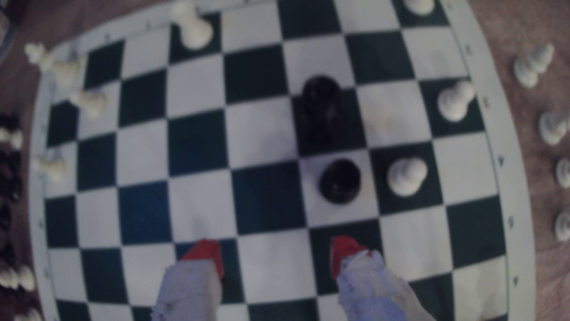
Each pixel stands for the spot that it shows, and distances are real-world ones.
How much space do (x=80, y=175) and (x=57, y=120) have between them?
0.056 m

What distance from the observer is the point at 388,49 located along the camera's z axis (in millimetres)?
207

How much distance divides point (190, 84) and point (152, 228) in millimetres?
89

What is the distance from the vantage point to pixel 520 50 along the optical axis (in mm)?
202

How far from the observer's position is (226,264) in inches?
7.32

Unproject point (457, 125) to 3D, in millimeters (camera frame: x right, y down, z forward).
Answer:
(91, -24, 194)

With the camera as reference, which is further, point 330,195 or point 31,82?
point 31,82

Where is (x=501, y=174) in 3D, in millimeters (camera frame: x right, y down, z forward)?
(119, 4, 186)

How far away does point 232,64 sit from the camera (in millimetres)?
211

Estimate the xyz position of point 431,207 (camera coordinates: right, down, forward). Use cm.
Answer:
(7.1, 2.1, 18.5)

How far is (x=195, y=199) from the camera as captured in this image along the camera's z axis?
0.638 ft

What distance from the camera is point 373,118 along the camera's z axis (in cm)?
19.8

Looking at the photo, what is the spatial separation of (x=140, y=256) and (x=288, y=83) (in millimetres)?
133

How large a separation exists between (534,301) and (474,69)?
0.155 meters

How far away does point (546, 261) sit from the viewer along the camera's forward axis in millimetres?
172

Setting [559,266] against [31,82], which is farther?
[31,82]

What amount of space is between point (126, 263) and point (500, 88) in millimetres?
256

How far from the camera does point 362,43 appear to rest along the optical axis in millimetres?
209

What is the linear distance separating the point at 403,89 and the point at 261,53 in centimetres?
8.7

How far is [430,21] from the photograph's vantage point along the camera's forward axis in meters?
0.210
